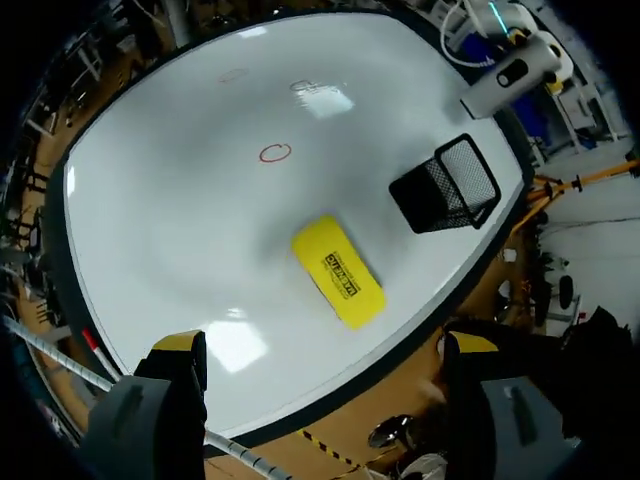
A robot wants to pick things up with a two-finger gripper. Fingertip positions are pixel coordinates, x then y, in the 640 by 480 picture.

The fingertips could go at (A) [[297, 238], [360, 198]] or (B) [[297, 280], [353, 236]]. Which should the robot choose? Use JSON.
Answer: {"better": "B", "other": "finger_hits_object"}

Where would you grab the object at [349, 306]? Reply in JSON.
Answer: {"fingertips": [[309, 294], [363, 254]]}

